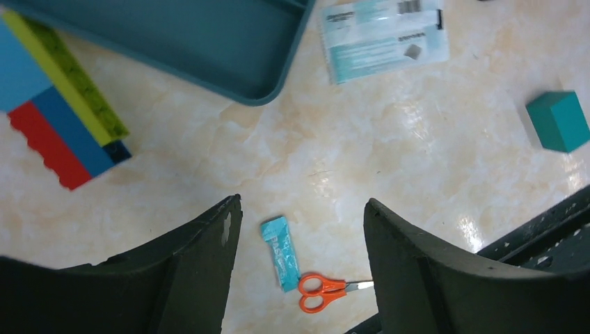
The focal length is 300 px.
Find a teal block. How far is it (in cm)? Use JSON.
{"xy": [556, 113], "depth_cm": 25.3}
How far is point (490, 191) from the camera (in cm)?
29.1
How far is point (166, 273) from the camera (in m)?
0.070
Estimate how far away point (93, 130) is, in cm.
20.6
